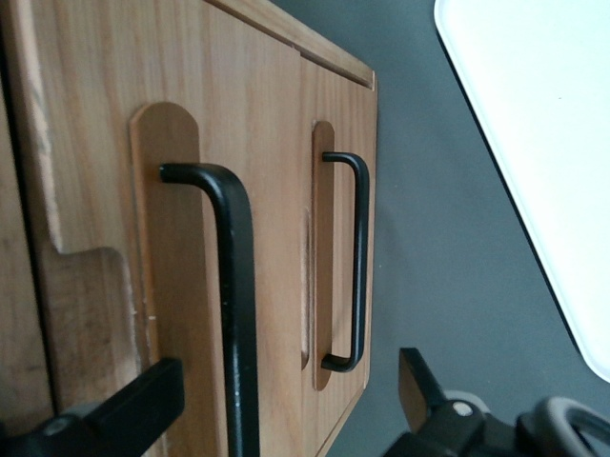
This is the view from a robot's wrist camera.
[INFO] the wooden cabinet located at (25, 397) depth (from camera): 10.5 centimeters
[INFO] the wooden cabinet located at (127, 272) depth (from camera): 12.9 centimeters
